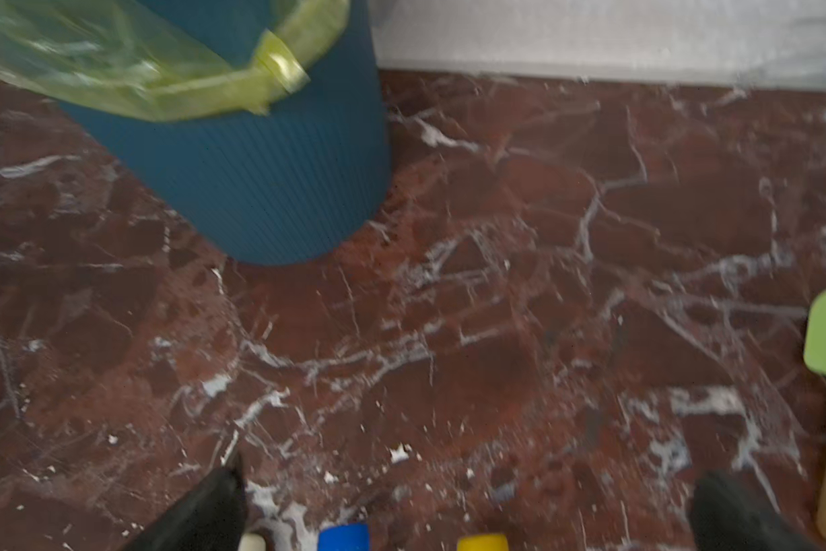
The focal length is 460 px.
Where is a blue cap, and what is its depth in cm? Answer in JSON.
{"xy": [341, 541], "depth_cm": 26.3}
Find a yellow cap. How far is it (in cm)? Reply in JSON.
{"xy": [480, 549], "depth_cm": 25.5}
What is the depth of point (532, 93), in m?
0.51
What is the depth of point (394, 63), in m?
0.56
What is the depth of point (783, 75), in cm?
52.9
